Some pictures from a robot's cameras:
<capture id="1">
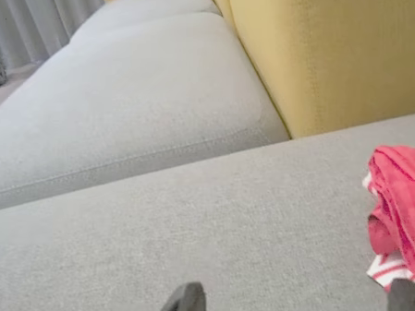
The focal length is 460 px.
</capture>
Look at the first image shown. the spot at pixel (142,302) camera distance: 286 mm
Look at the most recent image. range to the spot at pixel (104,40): 1439 mm
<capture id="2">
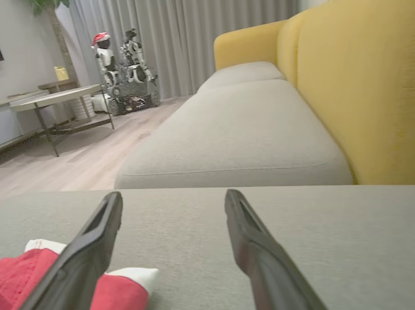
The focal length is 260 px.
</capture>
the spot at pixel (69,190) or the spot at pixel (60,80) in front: The spot at pixel (69,190)
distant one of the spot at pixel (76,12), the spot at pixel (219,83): The spot at pixel (76,12)
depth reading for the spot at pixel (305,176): 546 mm
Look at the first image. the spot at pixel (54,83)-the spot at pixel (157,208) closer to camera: The spot at pixel (157,208)
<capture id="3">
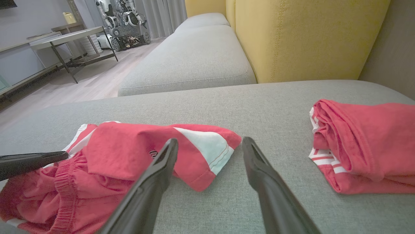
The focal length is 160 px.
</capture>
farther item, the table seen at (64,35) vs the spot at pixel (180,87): The table seen at (64,35)
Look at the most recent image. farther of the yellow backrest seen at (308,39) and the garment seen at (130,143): The yellow backrest
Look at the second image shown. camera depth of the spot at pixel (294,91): 1163 mm
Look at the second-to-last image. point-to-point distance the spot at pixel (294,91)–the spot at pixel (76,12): 3718 mm
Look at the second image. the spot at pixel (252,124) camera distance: 745 mm
